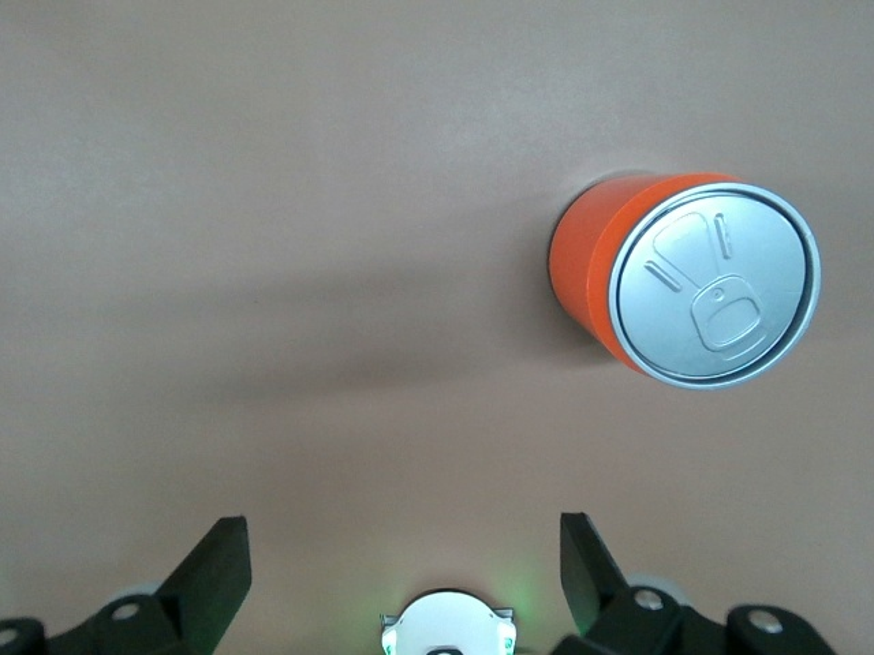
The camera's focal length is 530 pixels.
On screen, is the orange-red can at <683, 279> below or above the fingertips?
above
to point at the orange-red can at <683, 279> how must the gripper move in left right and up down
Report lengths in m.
right 0.202 meters / up 0.070 meters
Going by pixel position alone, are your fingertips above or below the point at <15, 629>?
above
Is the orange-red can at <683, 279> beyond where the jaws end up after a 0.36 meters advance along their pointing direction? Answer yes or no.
no
